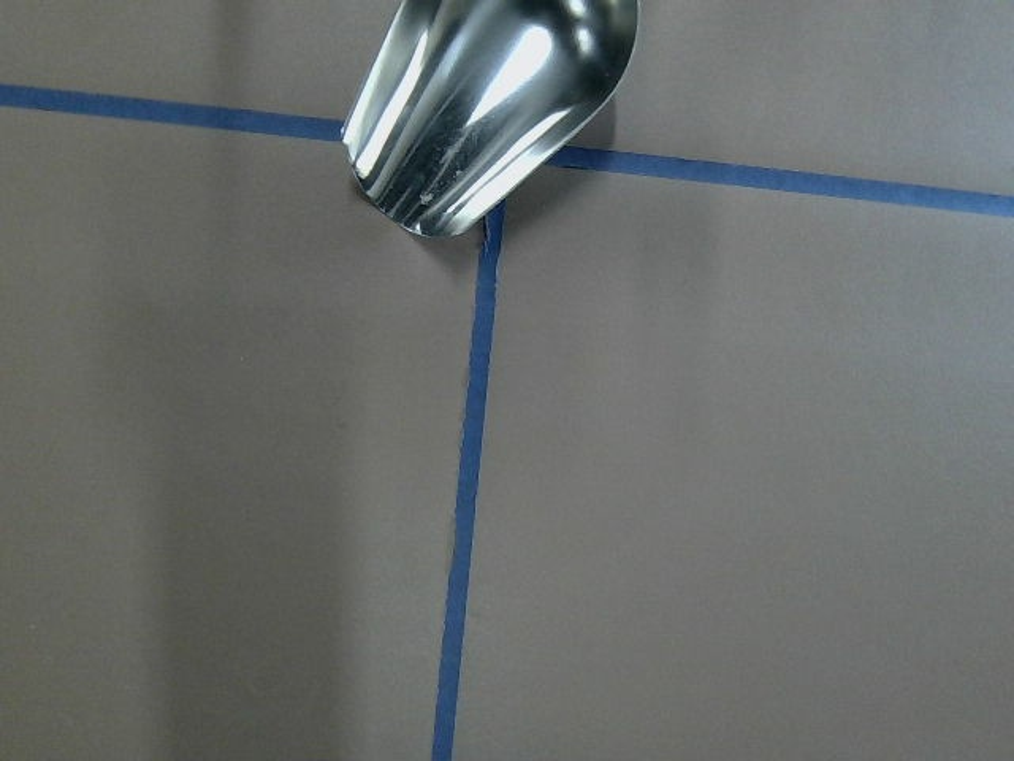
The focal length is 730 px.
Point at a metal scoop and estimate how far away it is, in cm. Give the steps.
Location: (480, 86)
Edges: (349, 118), (590, 118)
Apparent span = 590 − 349 = 241 px
Actual span ≈ 10.9 cm
Distance = focal length × actual span ÷ apparent span = 730 × 10.9 ÷ 241 = 33.0 cm
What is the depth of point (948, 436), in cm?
37.0
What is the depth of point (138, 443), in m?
0.348
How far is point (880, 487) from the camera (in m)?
0.370
